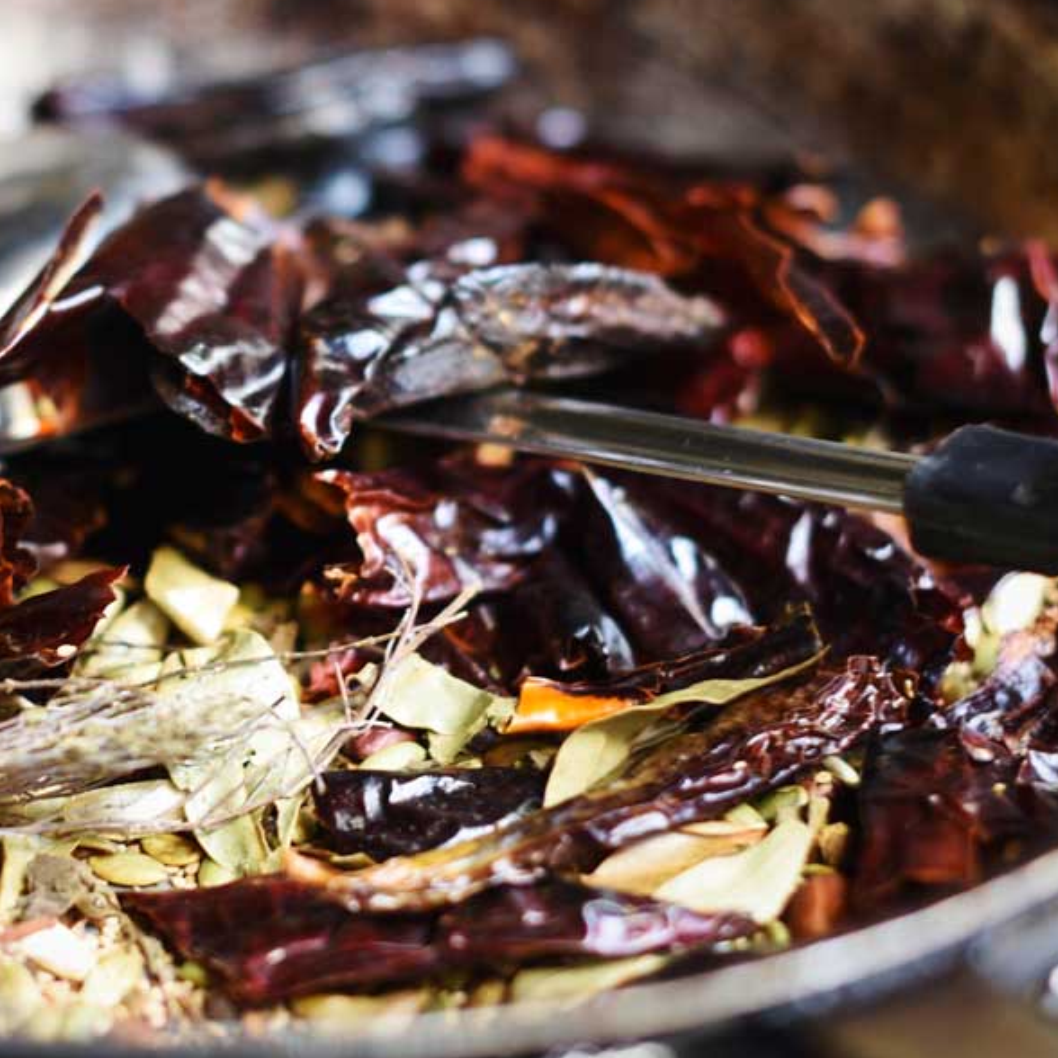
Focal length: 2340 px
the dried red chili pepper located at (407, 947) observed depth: 289 mm
